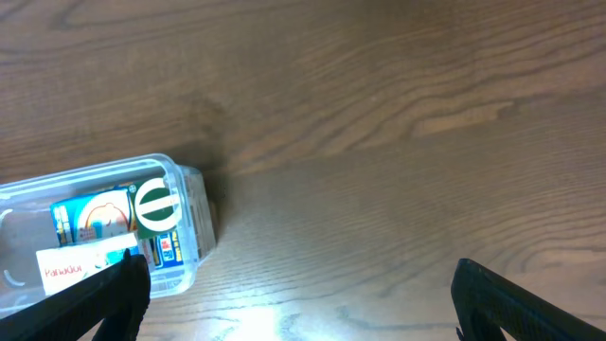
left or right to line up w/ the container located at (28,195)? Answer in JSON.

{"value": "left"}

What's the approach distance from the fingertips to the container located at (28,195) (centimetres)? No need to be exact. Answer in JSON.

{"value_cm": 26}

